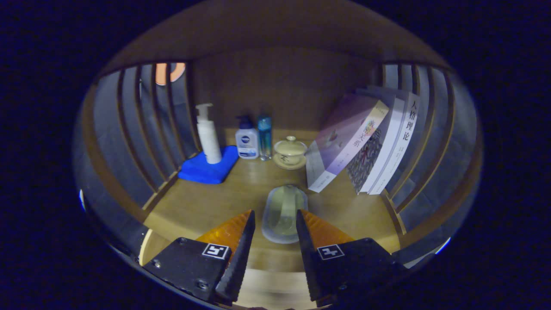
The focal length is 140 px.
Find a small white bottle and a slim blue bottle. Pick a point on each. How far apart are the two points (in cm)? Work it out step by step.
Small white bottle: at (247, 134), depth ≈ 34.9 cm
Slim blue bottle: at (264, 119), depth ≈ 32.1 cm
Gap in the image plane ≈ 5.7 cm
Depth gap = 34.9 - 32.1 = 2.8 cm
Straight-line distance = √(gap in the image plane² + depth gap²) = √(5.7² + 2.8²) = 6.4 cm
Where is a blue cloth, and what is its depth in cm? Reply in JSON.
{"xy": [201, 172], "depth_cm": 30.6}
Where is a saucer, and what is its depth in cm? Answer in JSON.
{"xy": [291, 167], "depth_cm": 34.7}
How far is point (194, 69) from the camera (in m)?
0.258
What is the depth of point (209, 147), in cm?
33.5
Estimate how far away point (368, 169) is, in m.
0.244
